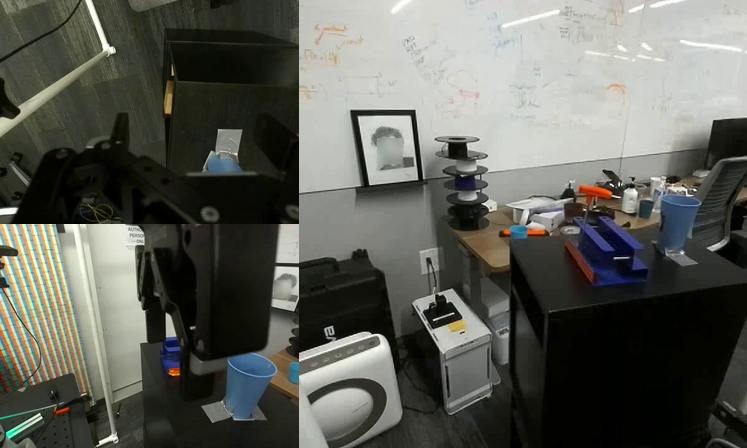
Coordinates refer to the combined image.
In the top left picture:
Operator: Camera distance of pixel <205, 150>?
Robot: 0.46 m
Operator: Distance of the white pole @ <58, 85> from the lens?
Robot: 0.75 m
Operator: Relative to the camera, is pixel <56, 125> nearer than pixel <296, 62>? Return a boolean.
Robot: false
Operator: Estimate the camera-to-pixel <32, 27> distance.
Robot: 1.30 m
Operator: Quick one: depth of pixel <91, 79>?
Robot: 1.41 m
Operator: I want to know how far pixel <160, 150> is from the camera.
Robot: 1.55 m
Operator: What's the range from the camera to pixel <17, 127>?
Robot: 1.58 m
